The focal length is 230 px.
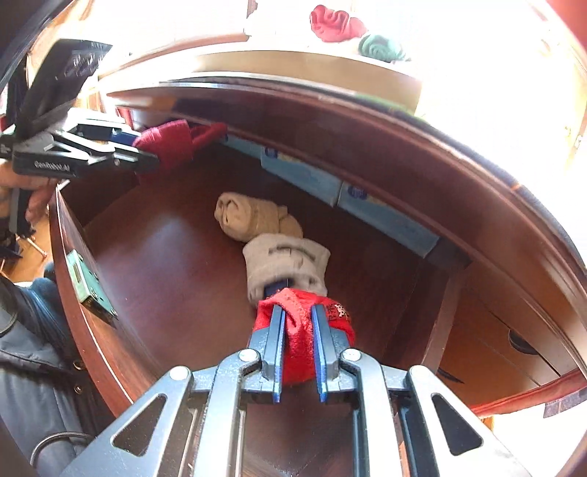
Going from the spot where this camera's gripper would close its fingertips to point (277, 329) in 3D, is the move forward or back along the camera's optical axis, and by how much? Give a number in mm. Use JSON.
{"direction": "back", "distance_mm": 35}

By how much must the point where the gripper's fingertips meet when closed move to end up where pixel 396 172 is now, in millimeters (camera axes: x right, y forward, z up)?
(112, 96, 128)

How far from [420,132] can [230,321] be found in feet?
1.117

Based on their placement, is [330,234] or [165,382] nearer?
[165,382]

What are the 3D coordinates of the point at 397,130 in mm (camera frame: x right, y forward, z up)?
(95, 173, 114)

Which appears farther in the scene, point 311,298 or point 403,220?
point 403,220

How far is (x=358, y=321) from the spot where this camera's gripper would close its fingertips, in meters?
0.237

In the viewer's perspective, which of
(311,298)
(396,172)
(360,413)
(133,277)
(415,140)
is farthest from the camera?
(133,277)

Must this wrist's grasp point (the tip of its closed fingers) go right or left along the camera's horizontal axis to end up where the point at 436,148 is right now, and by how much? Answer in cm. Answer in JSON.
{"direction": "right", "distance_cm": 12.5}

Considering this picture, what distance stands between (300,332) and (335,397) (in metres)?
0.043

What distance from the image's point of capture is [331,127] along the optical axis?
223mm

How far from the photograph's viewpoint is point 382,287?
0.374 metres

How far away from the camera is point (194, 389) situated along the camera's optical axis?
0.061 m

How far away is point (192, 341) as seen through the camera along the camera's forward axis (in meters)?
0.293

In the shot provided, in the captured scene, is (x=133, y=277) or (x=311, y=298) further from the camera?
(x=133, y=277)

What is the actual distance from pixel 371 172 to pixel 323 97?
107mm

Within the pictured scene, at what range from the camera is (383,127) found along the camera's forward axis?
179 mm

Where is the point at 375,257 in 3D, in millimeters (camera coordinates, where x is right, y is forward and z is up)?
(150, 414, -6)

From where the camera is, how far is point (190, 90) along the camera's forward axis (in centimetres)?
28.4

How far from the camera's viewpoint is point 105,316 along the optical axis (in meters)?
0.196

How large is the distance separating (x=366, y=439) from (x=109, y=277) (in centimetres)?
47.9

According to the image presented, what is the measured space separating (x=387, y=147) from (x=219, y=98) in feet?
0.860

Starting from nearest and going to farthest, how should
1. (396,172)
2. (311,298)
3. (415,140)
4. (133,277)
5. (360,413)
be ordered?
(360,413) < (311,298) < (415,140) < (396,172) < (133,277)

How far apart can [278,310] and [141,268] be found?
14.52 inches

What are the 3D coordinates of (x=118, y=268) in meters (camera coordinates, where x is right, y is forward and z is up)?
(-0.349, 0.343, -0.028)

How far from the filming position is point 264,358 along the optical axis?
7.6 cm

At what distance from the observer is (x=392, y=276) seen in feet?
1.277
